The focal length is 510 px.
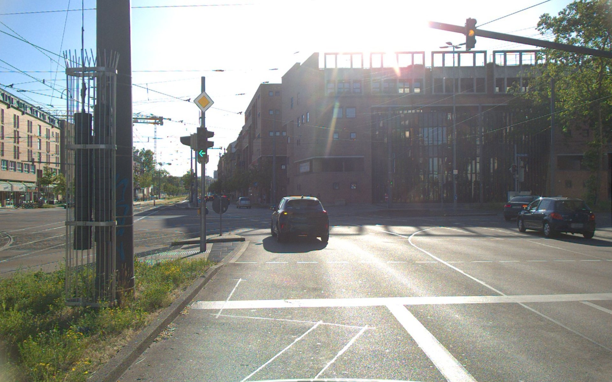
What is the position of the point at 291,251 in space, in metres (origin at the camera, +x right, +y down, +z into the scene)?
(-0.52, 1.62, 13.83)

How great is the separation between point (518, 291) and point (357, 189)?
205 feet

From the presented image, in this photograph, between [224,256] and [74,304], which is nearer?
[74,304]

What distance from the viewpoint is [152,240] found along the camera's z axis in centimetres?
1933

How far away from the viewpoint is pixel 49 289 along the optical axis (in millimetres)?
8318

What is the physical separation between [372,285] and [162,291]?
3.53 meters

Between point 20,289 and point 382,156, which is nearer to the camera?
point 20,289

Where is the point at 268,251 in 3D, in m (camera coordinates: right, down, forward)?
(-1.12, 1.60, 13.57)

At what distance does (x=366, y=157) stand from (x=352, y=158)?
328 centimetres

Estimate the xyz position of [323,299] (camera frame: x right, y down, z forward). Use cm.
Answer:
(19, 157, 755)

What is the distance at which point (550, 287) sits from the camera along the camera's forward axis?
28.3ft

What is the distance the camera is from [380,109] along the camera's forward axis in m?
71.9

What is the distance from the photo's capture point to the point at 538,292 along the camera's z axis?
8173 millimetres

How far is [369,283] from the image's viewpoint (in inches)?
346

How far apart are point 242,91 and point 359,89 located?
165 ft

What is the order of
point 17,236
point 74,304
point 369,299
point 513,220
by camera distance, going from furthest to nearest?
point 513,220, point 17,236, point 369,299, point 74,304

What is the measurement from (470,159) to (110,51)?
64.8m

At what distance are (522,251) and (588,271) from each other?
11.6 ft

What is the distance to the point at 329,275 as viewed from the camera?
379 inches

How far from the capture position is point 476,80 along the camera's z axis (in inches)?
2950

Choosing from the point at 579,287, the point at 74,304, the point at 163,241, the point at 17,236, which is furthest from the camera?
the point at 17,236

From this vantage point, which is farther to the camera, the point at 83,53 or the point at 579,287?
the point at 579,287

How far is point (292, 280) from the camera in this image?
9.03 metres
